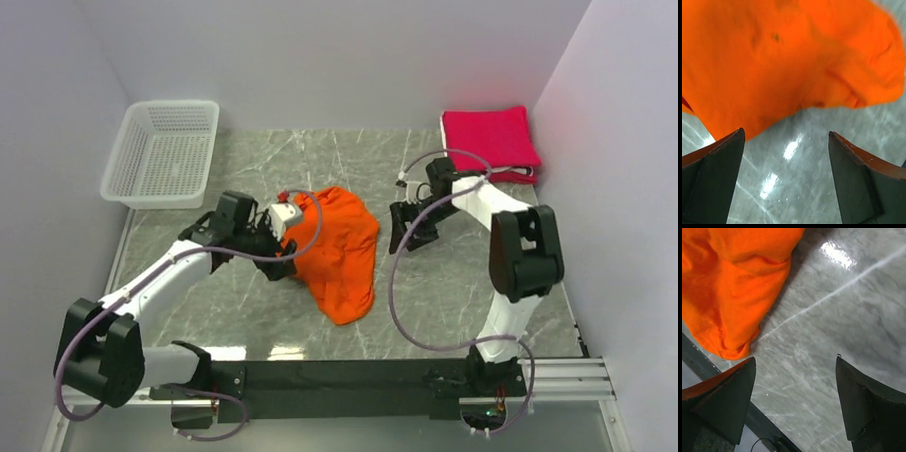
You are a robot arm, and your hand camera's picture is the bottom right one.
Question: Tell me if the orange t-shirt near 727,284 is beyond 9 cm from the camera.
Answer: yes

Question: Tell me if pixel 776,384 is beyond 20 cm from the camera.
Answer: yes

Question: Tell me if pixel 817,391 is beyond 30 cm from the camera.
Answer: no

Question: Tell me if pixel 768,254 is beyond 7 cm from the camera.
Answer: yes

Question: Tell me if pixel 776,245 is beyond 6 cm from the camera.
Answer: yes

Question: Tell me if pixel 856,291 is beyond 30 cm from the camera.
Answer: no

